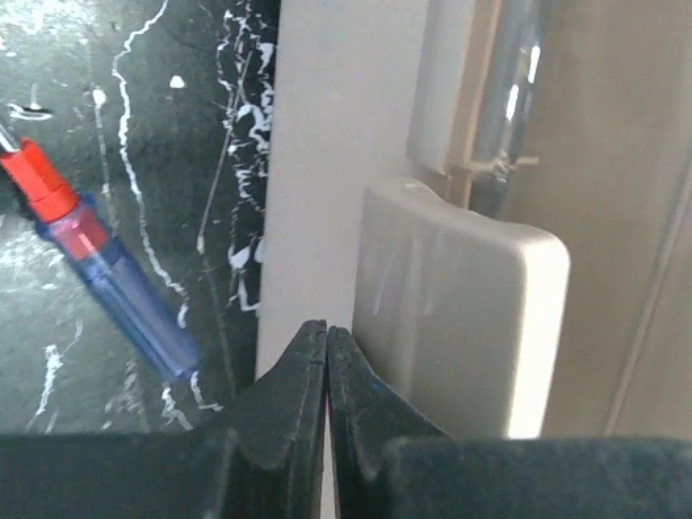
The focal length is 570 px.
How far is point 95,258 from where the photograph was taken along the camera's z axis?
181 mm

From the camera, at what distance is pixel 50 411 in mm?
205

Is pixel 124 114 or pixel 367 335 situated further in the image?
pixel 124 114

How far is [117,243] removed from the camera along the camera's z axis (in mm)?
189

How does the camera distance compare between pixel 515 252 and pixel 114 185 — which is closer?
pixel 515 252

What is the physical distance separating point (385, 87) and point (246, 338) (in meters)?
0.133

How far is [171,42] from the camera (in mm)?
190

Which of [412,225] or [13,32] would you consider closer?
[412,225]

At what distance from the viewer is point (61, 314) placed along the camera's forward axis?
196 mm

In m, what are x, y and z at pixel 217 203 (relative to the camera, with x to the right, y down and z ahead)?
(-0.050, -0.022, 0.220)

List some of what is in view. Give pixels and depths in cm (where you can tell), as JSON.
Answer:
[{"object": "black marbled counter", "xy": [117, 66], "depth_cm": 18.2}, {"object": "toolbox", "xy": [340, 107]}, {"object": "blue screwdriver", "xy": [103, 276], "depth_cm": 18.5}, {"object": "rounded latch", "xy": [458, 302], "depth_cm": 10.8}]

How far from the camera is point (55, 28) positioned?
0.168m

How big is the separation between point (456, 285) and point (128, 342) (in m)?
0.152

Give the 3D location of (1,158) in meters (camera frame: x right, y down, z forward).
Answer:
(-0.099, -0.029, 0.160)

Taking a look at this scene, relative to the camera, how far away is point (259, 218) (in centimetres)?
23.5

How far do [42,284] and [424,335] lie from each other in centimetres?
13.9

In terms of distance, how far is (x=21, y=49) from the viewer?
0.539 feet

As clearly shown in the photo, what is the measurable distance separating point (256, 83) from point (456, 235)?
135mm
